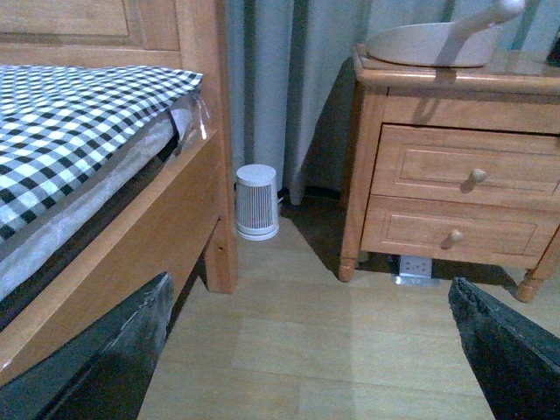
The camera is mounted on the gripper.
- Lateral offset direction of the black-and-white checked cover @ column 69, row 131 relative to the TCP: left or right?
- Left
- Estimate the camera's range to the black-and-white checked cover @ column 69, row 131. Use cm.
- 29.1 cm
